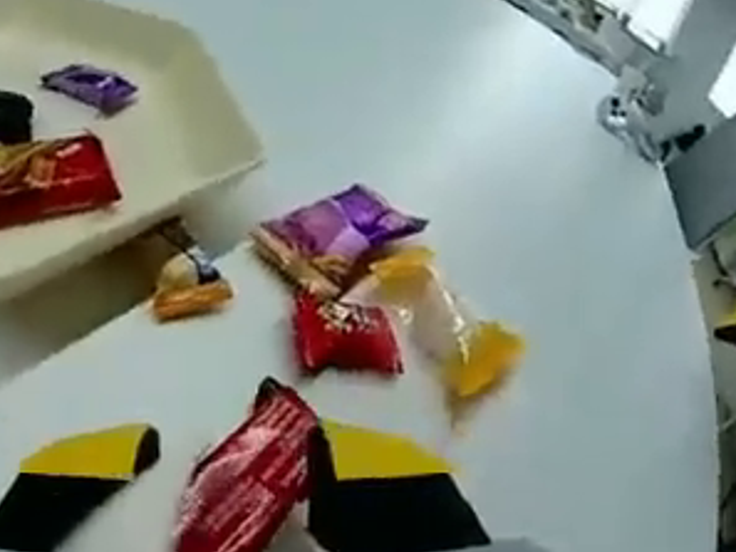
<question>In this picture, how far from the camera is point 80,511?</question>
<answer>0.068 m</answer>
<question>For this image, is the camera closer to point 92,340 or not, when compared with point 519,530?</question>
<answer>Yes</answer>
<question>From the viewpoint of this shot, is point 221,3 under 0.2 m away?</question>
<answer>No</answer>
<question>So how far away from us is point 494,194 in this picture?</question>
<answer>0.346 m</answer>
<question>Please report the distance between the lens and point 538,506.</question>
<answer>0.184 m</answer>
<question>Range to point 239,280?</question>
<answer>0.189 m</answer>
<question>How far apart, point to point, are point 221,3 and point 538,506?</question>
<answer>0.419 m</answer>
